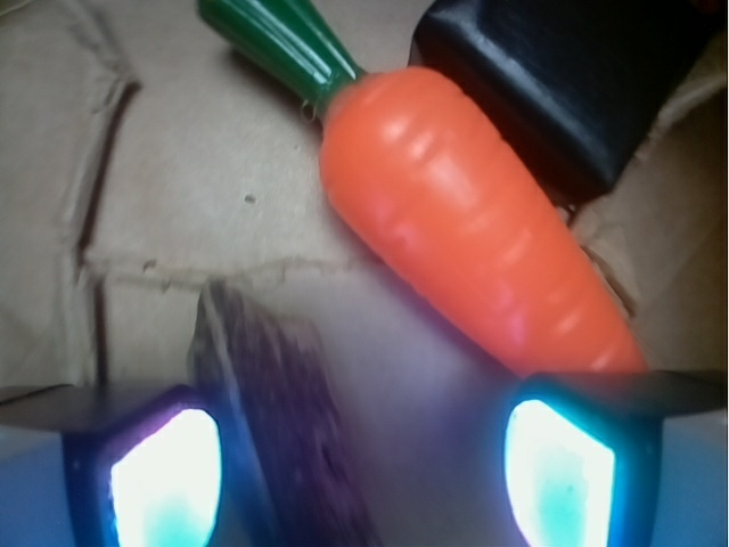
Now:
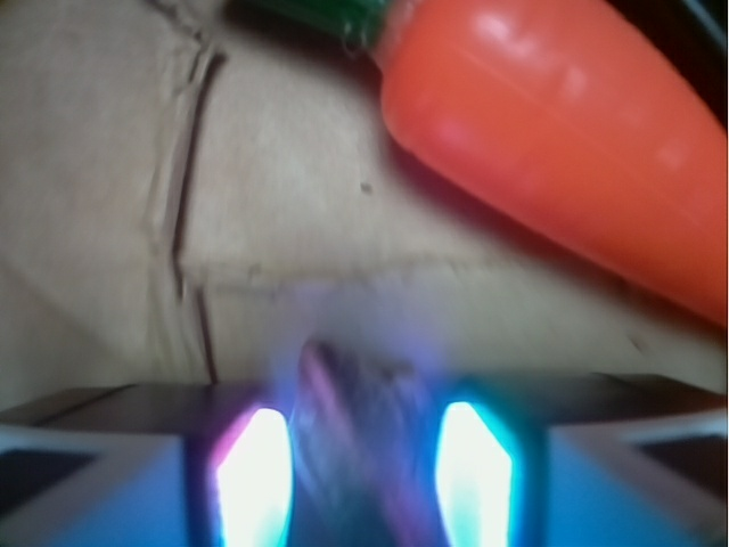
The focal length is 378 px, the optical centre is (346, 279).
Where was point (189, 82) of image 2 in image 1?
[105, 105]
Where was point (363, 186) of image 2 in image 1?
[247, 198]
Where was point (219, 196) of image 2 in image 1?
[125, 200]
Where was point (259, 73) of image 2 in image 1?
[166, 101]
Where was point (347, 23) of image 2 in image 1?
moved
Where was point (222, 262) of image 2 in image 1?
[123, 256]
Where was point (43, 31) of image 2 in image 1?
[0, 58]
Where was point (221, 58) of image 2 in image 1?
[136, 87]
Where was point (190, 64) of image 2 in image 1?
[108, 90]
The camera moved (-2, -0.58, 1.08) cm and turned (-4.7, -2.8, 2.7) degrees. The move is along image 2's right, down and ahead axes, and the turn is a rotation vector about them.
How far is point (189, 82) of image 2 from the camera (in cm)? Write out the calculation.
In image 1: (105, 105)
Lens distortion: too large to triangulate
Depth by eye ≈ 6.1 cm
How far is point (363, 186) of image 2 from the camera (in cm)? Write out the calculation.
In image 1: (247, 198)
Lens distortion: small
Without the rotation = (247, 198) rotated by (4.7, 2.8, -2.7) degrees = (260, 171)
Parallax in x = 260 − 363 = -103 px
Pixels from centre = 260 − 346 = -86 px
Depth = (focal length × move right − pixels from centre × move ahead) / parallax = (378 × (-2) − (-86) × 1.08) / (-103) = (-756 − (-92.88)) / (-103) = -663.12 / (-103) = 6.4 cm
